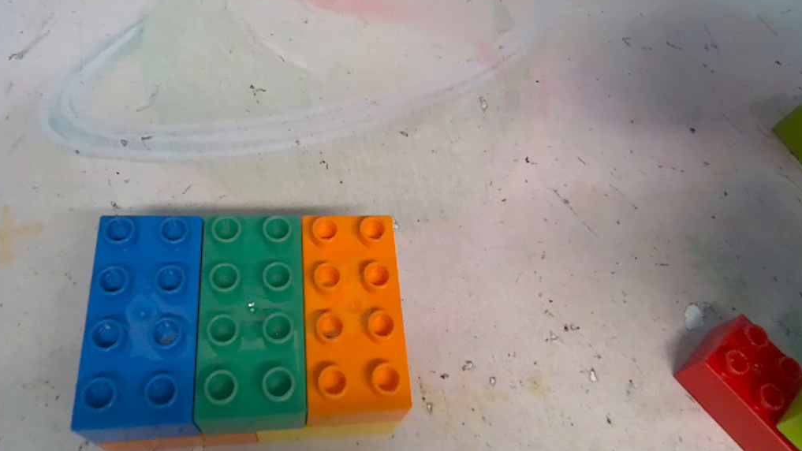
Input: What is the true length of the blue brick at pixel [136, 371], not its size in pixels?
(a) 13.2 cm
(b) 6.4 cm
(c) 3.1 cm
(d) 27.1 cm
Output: b
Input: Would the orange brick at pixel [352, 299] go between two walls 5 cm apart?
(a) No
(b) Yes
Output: b
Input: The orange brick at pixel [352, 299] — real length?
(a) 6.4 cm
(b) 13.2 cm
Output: a
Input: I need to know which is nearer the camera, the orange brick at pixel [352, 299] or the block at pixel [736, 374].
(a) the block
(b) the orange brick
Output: b
